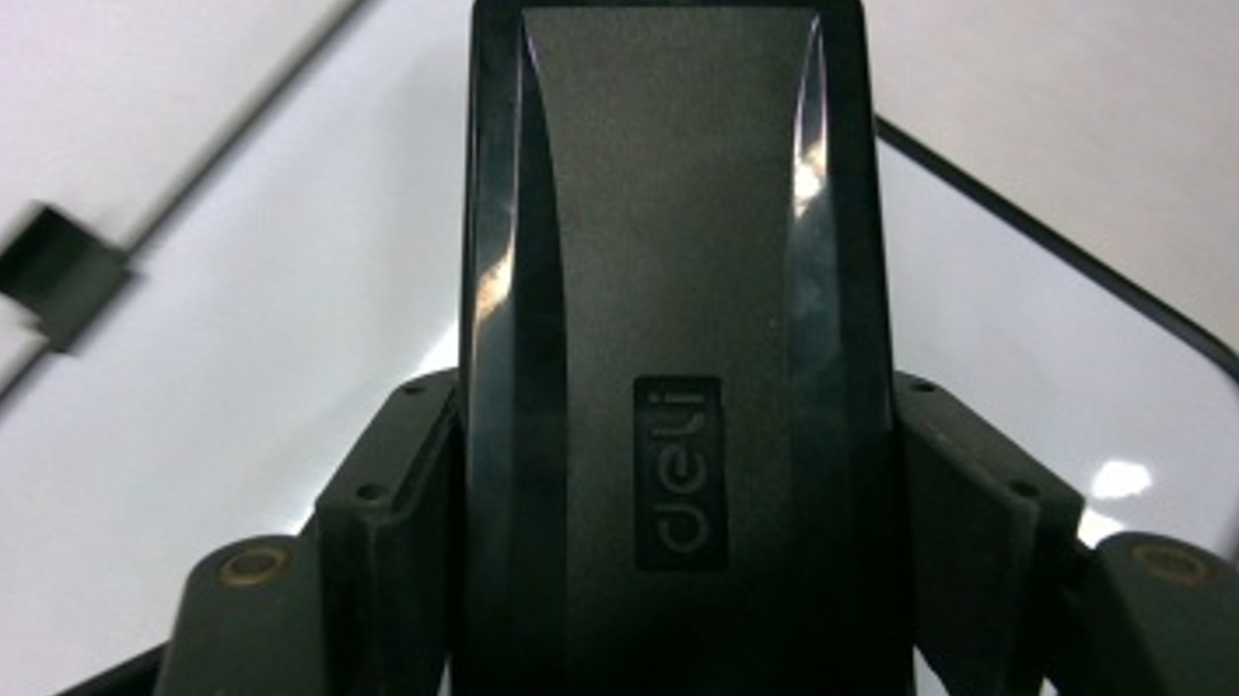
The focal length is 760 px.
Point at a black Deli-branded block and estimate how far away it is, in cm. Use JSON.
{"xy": [684, 638], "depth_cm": 7.4}
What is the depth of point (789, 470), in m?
0.077
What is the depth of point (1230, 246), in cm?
12.2
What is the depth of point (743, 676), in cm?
7.3
